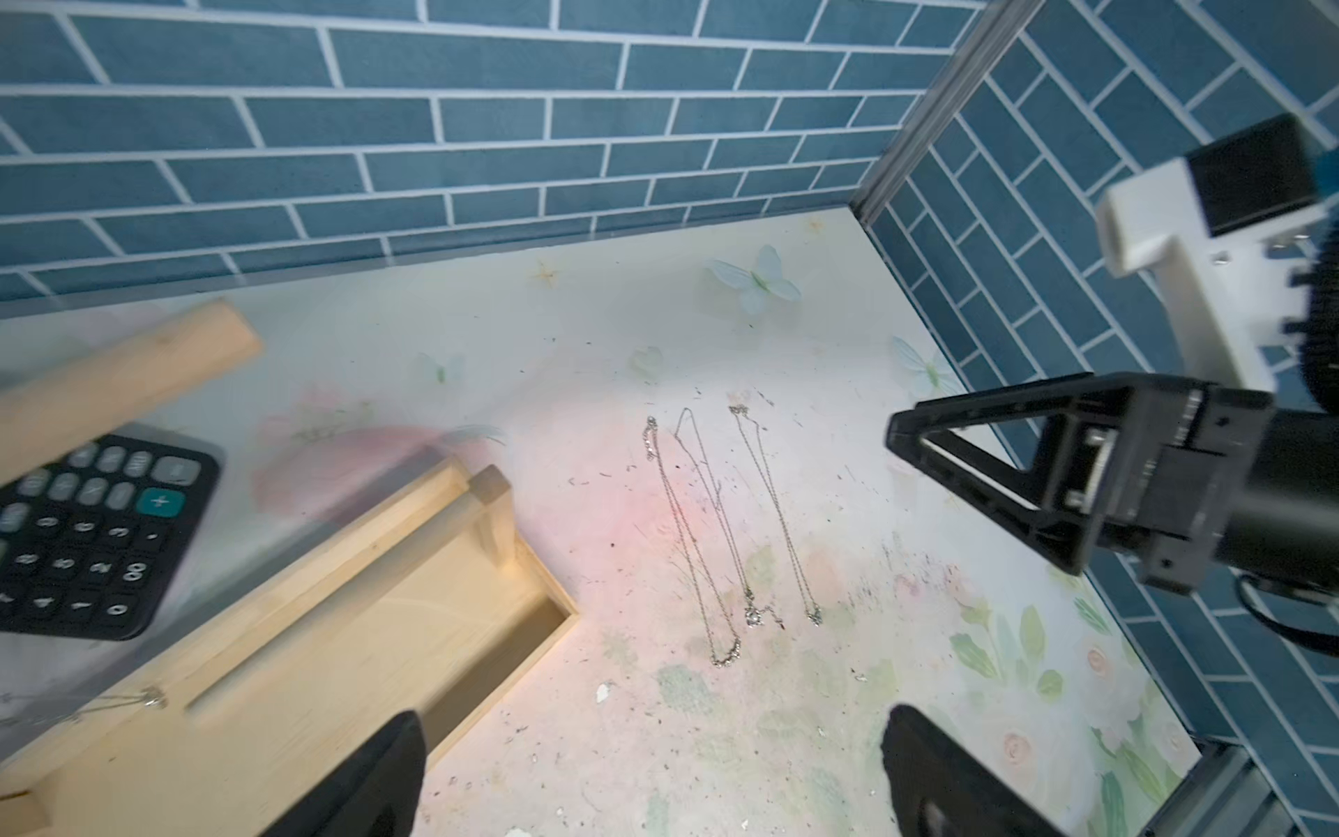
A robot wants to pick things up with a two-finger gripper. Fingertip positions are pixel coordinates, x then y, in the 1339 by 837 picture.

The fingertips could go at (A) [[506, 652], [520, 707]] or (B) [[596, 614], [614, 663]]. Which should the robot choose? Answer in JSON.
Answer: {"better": "A", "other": "misses"}

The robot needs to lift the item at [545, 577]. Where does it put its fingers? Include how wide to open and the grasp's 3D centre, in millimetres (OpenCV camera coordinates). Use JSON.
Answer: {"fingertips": [[384, 541], [430, 605]], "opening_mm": 40, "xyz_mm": [-127, 60, 242]}

